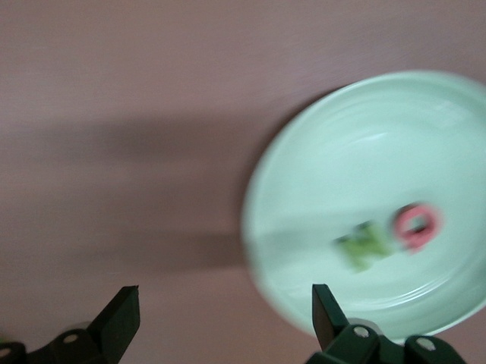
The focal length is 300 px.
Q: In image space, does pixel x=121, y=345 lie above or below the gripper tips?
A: below
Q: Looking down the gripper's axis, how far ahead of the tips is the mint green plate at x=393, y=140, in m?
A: 0.052 m
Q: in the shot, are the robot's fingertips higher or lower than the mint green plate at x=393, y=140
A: lower
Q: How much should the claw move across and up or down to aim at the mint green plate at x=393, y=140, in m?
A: 0.116 m to the right; 0.084 m up
